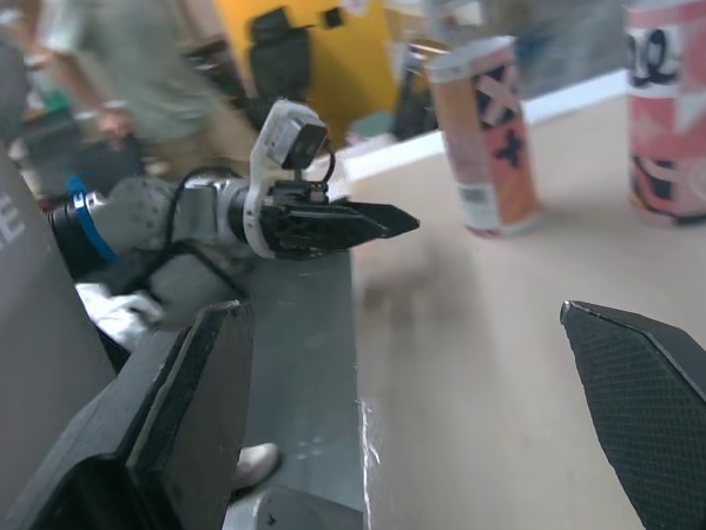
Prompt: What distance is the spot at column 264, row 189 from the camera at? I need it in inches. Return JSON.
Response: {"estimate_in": 15}

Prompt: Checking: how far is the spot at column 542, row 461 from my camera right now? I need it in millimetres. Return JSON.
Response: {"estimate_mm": 196}

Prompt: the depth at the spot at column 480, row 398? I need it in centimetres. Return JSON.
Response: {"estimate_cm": 24}

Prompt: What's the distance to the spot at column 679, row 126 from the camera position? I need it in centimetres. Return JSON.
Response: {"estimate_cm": 29}

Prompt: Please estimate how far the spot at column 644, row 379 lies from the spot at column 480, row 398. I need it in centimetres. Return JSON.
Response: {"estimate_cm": 17}

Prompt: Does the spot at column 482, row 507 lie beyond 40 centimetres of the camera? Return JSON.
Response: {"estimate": false}

